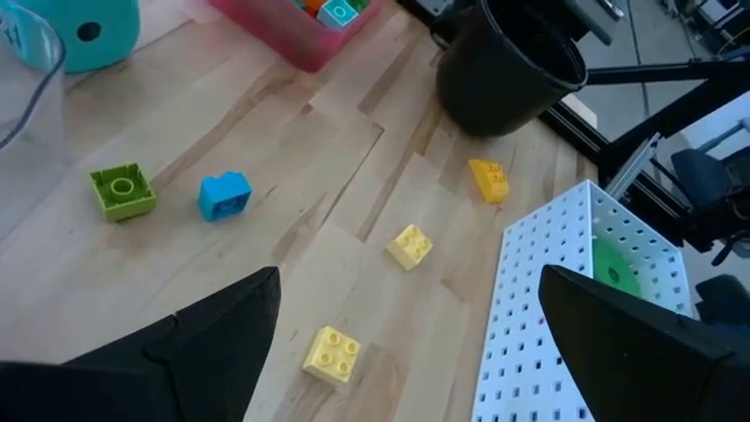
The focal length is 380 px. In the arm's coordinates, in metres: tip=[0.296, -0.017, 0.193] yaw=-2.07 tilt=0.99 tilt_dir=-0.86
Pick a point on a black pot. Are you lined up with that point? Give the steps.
Black pot: at (510, 65)
Spot straight below the gripper: (254, 378)
Offset right in the image ≈ 0.207 m
Offset up in the image ≈ 0.328 m
Image right, in the arm's axes = (cos(yaw), sin(yaw)) = (cos(-2.07), sin(-2.07)) = (-0.479, -0.878)
Image up, in the arm's axes = (-sin(yaw), cos(yaw)) = (0.878, -0.479)
Move = offset right × image right + offset up × image up = 0.207 × (-0.479, -0.878) + 0.328 × (0.878, -0.479) = (0.189, -0.339) m
Target = tip + move = (0.296, -0.017) + (0.189, -0.339) = (0.485, -0.356) m
Distance to move = √(0.189² + (-0.339)²) = 0.388 m
Lined up (within 0.02 m)? 0.388 ≥ 0.02, so no
